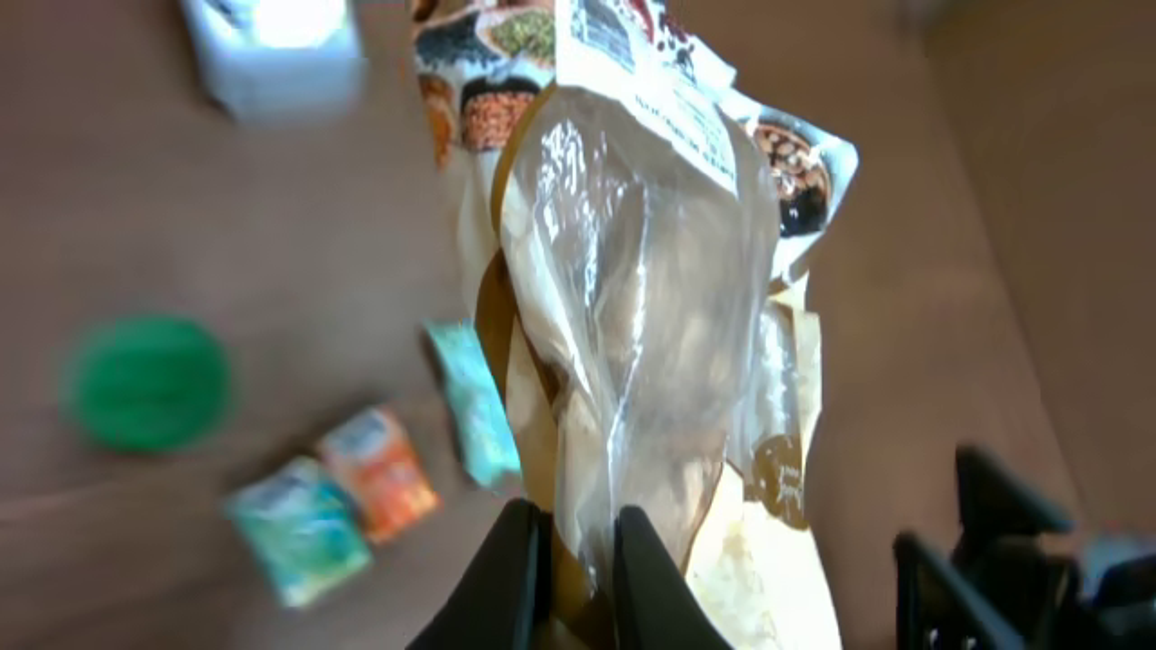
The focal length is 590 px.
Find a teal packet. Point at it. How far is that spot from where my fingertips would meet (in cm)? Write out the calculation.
Where the fingertips would meet: pixel (574, 534), depth ≈ 9.5 cm
Teal packet: pixel (492, 461), depth ≈ 40.2 cm
Ahead = object depth - fingertip depth = 40.2 - 9.5 = 30.7 cm
Right of the fingertips ≈ -5.9 cm
Down from the fingertips ≈ 5.8 cm
Straight-line distance = √(ahead² + right² + down²) = √(30.7² + (-5.9)² + 5.8²) = 31.8 cm
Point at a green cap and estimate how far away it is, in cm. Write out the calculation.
Position in the image: (147, 399)
Opposite edges: (147, 316), (147, 452)
Size in pixels = 452 - 316 = 136 px
Physical size ≈ 6.3 cm
Distance = focal length × physical size / size in pixels = 590 × 6.3 / 136 = 27.3 cm
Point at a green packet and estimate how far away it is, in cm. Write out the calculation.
Position in the image: (291, 515)
Opposite edges: (269, 477), (334, 585)
Size in pixels = √((334 - 269)² + (585 - 477)²) = 126 px
Physical size ≈ 7.5 cm
Distance = focal length × physical size / size in pixels = 590 × 7.5 / 126 = 35.1 cm
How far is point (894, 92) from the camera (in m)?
0.795
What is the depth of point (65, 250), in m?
0.330
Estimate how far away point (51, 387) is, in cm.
31.5
